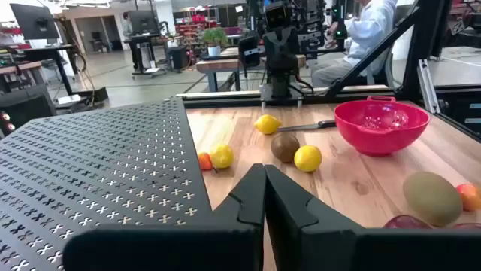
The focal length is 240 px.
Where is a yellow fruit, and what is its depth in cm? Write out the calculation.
Pixel: (308, 156)
Edge pixels: (294, 158), (321, 158)
Apparent size = 321 - 294 = 27 px
True size ≈ 4.4 cm
Distance = focal length × true size / apparent size = 240 × 4.4 / 27 = 39.1 cm
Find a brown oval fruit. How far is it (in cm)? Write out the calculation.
Pixel: (284, 144)
Edge pixels: (278, 158), (290, 135)
Apparent size = √((290 - 278)² + (158 - 135)²) = 26 px
True size ≈ 4.9 cm
Distance = focal length × true size / apparent size = 240 × 4.9 / 26 = 45.2 cm
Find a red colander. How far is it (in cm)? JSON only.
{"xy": [391, 132], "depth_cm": 37.5}
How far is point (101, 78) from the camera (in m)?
5.450
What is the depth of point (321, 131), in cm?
55.9
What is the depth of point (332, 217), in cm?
6.2
